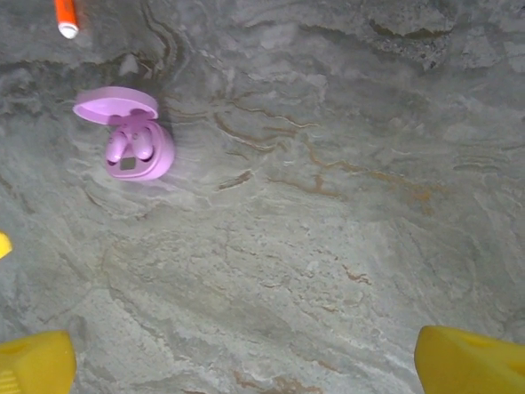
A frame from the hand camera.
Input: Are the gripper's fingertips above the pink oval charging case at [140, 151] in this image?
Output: No.
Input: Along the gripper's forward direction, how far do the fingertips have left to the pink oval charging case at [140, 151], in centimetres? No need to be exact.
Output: About 16 cm.
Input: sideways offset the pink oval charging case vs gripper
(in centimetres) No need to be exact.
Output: Left: 7 cm.
